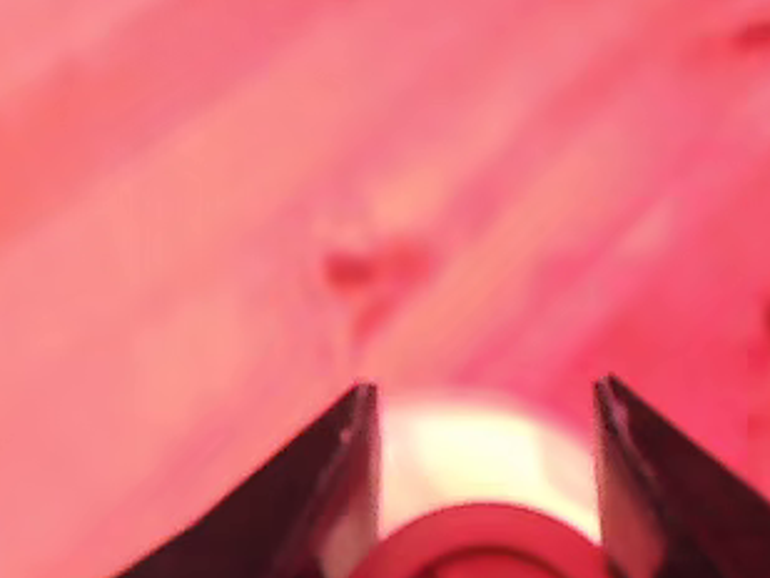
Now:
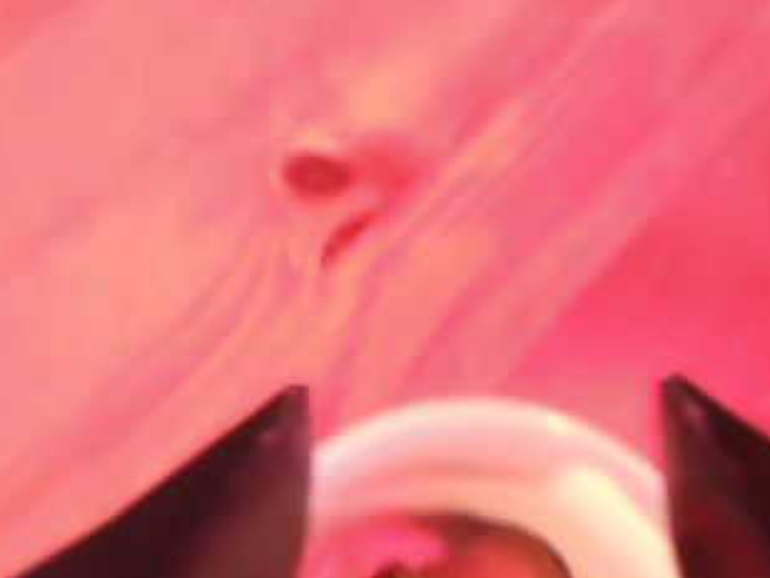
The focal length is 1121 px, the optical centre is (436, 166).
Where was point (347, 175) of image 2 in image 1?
[373, 270]
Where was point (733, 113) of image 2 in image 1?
[695, 215]
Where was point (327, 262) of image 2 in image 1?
[356, 339]
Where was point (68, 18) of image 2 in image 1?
[153, 152]
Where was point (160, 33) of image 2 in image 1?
[225, 161]
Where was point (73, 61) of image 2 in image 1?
[156, 184]
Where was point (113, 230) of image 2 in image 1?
[184, 315]
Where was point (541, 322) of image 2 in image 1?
[533, 386]
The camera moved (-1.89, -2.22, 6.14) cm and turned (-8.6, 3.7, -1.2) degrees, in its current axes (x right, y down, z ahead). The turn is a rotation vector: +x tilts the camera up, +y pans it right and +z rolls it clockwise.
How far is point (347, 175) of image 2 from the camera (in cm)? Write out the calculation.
Match in image 1: (373, 270)
Lens distortion: small
With the camera's turn undone = (373, 270) rotated by (8.6, -3.7, 1.2) degrees = (300, 99)
Shift in y = 99 − 175 = -76 px
Pixels from centre = 99 − 166 = -67 px
Depth = (focal length × move down − pixels from centre × move ahead) ÷ shift = (1121 × (-2.22) − (-67) × 6.14) ÷ (-76) = (-2488.62 − (-411.38)) ÷ (-76) = -2077.24 ÷ (-76) = 27.3 cm
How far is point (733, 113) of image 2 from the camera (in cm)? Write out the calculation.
Match in image 1: (695, 215)
Lens distortion: small
With the camera's turn undone = (695, 215) rotated by (8.6, -3.7, 1.2) degrees = (621, 51)
Shift in x = 621 − 733 = -112 px
Pixels from centre = 621 − 436 = 185 px
Depth = (focal length × move right − pixels from centre × move ahead) ÷ shift = (1121 × (-1.89) − 185 × 6.14) ÷ (-112) = (-2118.69 − 1135.9) ÷ (-112) = -3254.59 ÷ (-112) = 29.1 cm
